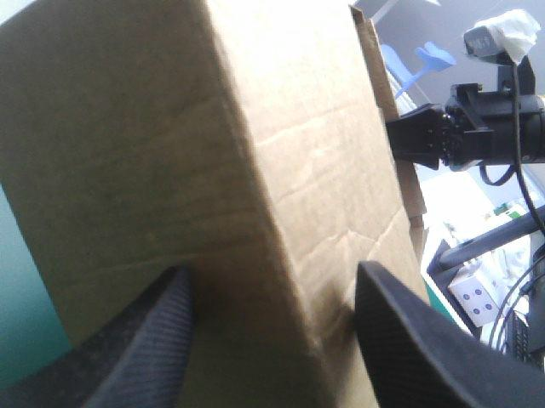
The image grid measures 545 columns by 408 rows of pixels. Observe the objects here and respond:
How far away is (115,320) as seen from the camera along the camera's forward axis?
3.46 inches

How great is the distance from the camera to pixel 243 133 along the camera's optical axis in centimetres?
9.8

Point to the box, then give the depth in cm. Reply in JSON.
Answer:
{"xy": [256, 170], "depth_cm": 10.0}

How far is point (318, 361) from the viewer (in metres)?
0.11

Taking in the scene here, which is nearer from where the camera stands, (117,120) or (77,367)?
(77,367)

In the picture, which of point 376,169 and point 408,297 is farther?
point 376,169

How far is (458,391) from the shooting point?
6.0 centimetres

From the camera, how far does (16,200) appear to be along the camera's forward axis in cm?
13.7

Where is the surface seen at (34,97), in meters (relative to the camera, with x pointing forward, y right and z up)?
(0.122, -0.067, 0.025)

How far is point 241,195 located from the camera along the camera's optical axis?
101 mm

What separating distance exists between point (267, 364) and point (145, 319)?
4.0 cm

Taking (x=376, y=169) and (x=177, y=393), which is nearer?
(x=177, y=393)

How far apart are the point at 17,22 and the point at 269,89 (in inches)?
2.85

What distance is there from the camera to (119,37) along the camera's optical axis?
0.343ft

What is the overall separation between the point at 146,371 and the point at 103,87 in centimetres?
7.1

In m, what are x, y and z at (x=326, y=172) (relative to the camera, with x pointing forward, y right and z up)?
(0.139, 0.019, 0.003)

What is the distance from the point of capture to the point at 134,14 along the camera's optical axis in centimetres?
10.1

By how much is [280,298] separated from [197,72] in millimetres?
58
